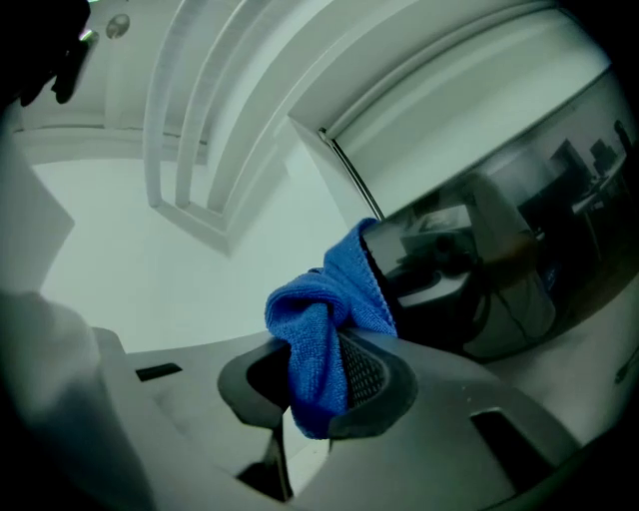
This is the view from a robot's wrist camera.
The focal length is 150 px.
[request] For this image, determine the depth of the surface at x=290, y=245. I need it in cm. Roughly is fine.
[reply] I'd say 48 centimeters.
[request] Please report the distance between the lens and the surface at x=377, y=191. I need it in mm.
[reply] 471 millimeters.
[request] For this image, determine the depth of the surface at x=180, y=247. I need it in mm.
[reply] It's about 717 millimeters away.
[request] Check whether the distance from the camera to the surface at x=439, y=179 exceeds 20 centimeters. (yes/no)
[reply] Yes
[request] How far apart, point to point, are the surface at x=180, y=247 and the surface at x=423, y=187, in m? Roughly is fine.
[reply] Just about 1.21 meters.
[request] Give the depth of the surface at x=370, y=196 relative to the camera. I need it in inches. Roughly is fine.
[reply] Looks like 19 inches.
